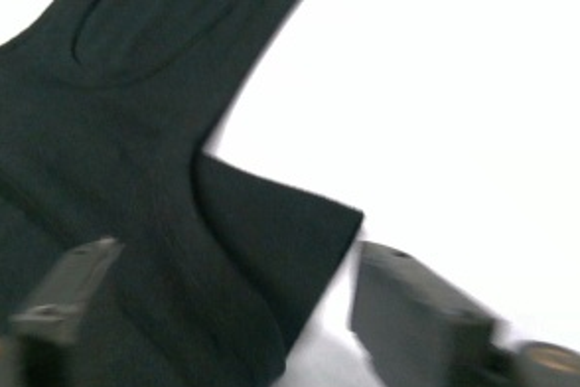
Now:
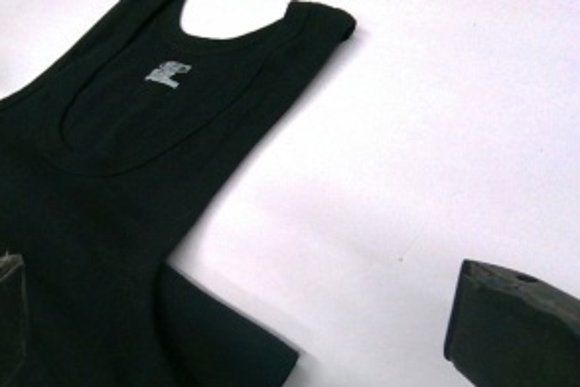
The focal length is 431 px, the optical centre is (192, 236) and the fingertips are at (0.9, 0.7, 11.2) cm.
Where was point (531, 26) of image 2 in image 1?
out of view
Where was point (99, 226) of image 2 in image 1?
[125, 128]
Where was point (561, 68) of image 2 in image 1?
out of view
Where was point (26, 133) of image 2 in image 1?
[39, 63]
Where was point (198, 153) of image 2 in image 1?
[220, 39]
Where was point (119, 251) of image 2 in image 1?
[148, 145]
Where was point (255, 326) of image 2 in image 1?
[306, 195]
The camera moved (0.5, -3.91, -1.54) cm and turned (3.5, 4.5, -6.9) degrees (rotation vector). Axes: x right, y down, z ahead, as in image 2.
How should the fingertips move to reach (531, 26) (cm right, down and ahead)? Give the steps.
In image 1: out of view, so can't triangulate
Depth by eye ≈ 22.6 cm
Right of the camera ≈ 18.0 cm
Down from the camera ≈ -11.2 cm
From the fingertips = (right, down, depth) - fingertips = (18.0, -11.2, 22.6) - (0.9, 0.7, 11.2) = (17.1, -11.9, 11.4) cm
Between the fingers? no
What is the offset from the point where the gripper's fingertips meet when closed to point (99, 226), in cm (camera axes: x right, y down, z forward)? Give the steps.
In image 1: (125, 128)
Lens distortion: small
Without the rotation = (125, 128) rotated by (-3.5, -4.5, 6.9) degrees = (103, 145)
Shift in y = 145 - 226 = -81 px
Pixels from centre = 145 - 236 = -91 px
Depth = (focal length · move down - pixels from centre · move ahead) / shift = (431 · (-3.91) - (-91) · (-1.54)) / (-81) = (-1685.21 - 140.14) / (-81) = -1825.35 / (-81) = 22.5 cm
Right of the camera = (x - centre x) · depth / focal length = (99 - 192) · 22.5 / 431 = -4.9 cm
Down from the camera = (y - centre y) · depth / focal length = (226 - 236) · 22.5 / 431 = -0.5 cm
From the fingertips = (right, down, depth) - fingertips = (-4.9, -0.5, 22.5) - (0.9, 0.7, 11.2) = (-5.8, -1.2, 11.3) cm
Between the fingers? no
